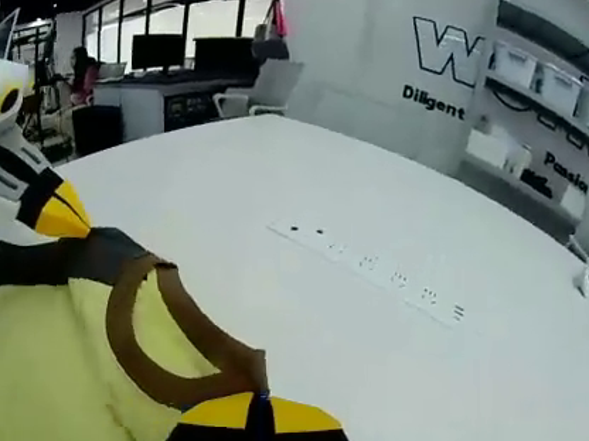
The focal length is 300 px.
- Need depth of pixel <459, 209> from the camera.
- 22.8 inches
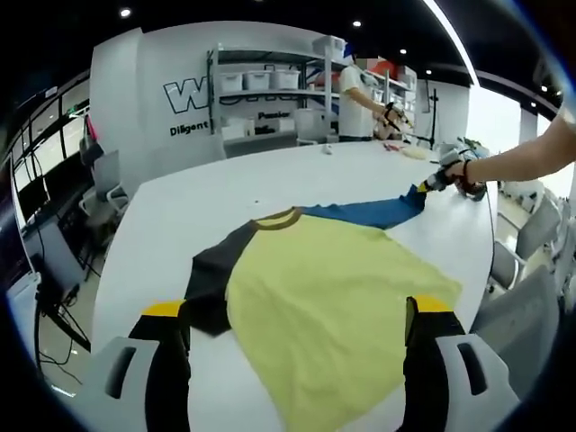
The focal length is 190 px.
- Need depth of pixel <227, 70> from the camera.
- 76.5 inches
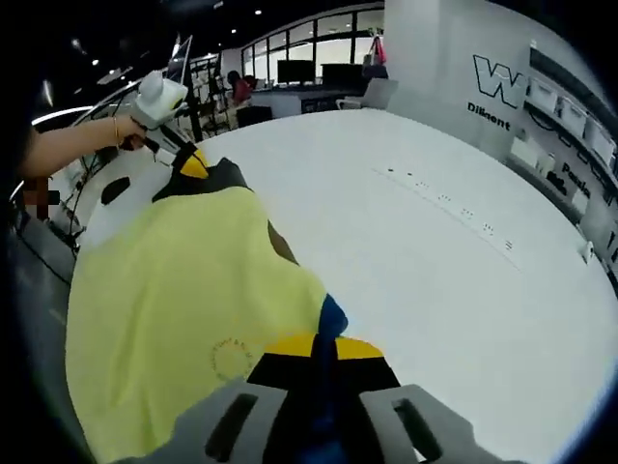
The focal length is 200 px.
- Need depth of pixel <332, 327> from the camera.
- 4.9 inches
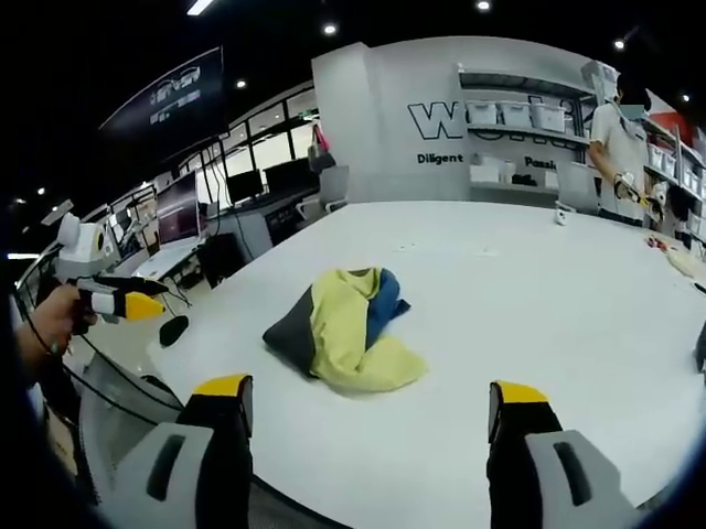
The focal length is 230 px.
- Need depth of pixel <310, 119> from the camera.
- 114.4 inches
